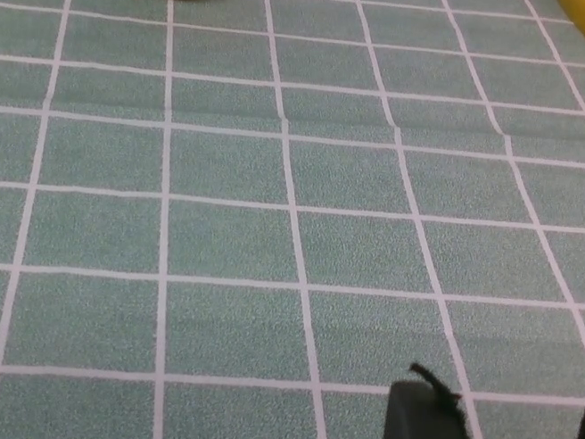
**the spot at 284,432 vs the spot at 446,325, which is further away**
The spot at 446,325

**How far back from the lens is the spot at 185,28? No need to be exact.**
37 centimeters

**Compute the depth of the spot at 402,180 in camera coordinates. No need to be exact.**
33 centimeters

